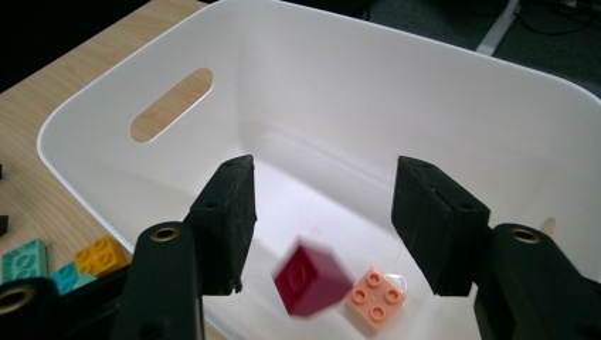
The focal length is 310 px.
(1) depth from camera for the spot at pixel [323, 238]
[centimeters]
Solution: About 26.9 cm
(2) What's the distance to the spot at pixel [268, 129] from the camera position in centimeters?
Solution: About 32.9 cm
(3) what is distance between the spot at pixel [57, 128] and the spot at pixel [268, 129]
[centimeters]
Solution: About 18.7 cm
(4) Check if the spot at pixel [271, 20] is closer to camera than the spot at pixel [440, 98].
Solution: Nope
